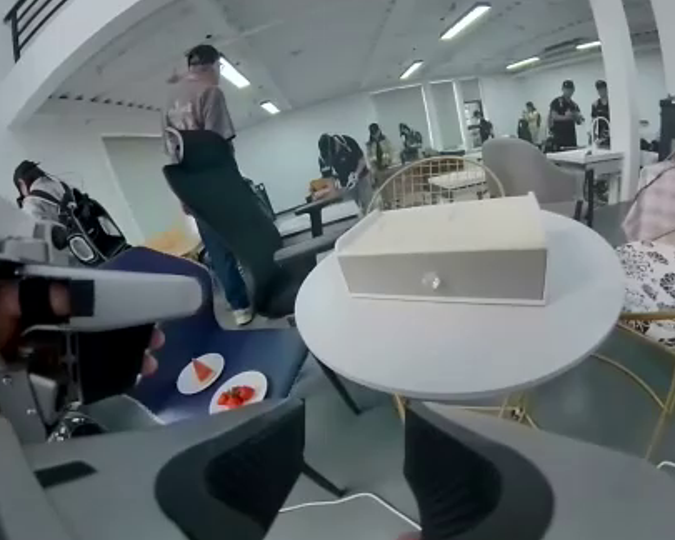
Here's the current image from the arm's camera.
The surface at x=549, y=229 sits 13.2 in from the camera.
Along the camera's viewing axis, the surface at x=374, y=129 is 150.3 in out.
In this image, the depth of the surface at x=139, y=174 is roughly 123.8 in.
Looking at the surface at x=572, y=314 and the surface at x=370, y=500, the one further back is the surface at x=370, y=500.
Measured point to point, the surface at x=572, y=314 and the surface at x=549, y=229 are 8.9 in apart.
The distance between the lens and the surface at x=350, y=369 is 9.2 in.
